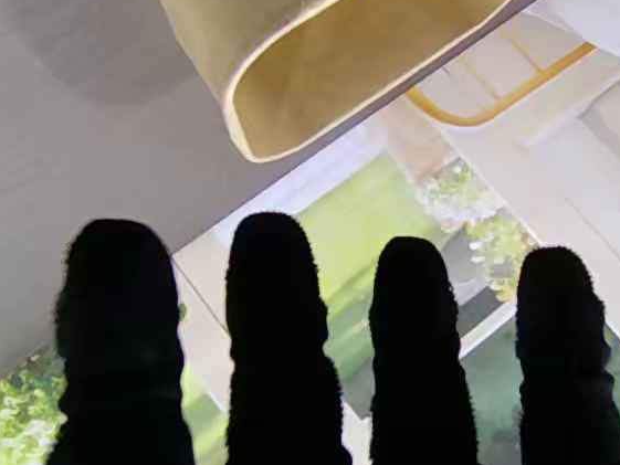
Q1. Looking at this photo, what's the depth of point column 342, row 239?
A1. About 20.8 in

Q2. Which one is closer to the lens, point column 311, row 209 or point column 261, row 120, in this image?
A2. Point column 261, row 120

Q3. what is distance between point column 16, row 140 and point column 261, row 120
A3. About 3.8 in

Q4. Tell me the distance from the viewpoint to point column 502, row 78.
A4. About 22.3 in

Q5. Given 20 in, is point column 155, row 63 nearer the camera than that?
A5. Yes

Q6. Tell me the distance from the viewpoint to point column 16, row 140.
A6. About 10.2 in

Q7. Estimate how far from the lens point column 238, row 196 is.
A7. About 20.6 in

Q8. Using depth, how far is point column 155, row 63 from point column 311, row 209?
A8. About 10.9 in

